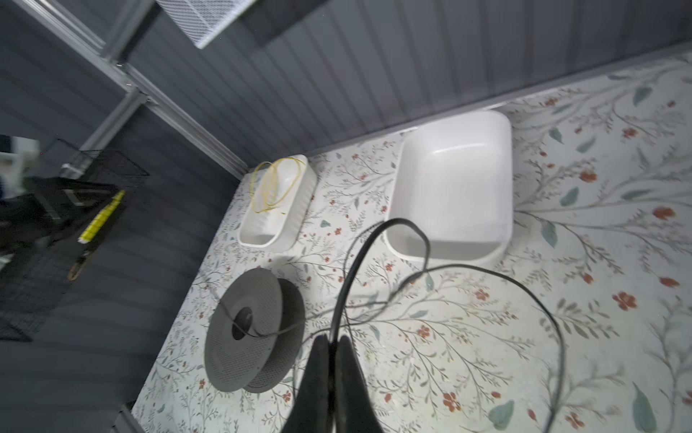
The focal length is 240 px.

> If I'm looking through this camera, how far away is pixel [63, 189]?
13.6 inches
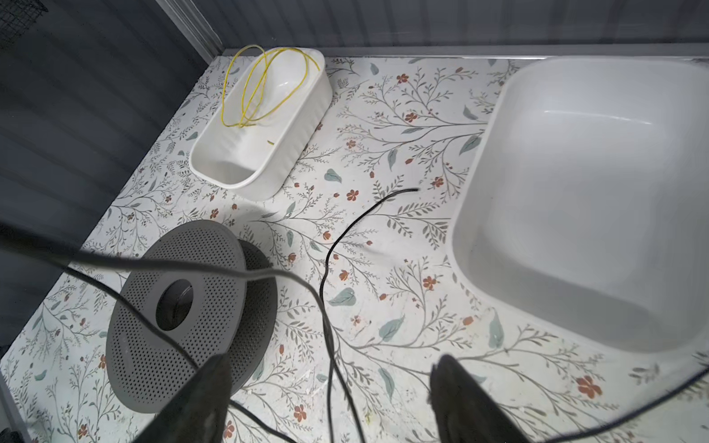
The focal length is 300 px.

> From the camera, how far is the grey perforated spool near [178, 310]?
14.0 inches
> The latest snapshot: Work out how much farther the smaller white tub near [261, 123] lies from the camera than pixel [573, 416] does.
10.2 inches
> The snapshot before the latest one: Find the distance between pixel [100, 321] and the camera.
24.4 inches
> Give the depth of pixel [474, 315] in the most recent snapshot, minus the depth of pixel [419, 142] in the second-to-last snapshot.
-5.8 inches
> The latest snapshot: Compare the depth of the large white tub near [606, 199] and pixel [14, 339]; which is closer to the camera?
the large white tub near [606, 199]
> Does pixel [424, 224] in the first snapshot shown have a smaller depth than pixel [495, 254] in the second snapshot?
no
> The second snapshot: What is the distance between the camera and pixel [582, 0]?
14.2 inches
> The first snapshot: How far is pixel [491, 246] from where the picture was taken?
13.4 inches
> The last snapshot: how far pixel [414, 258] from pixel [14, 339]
30.8 inches
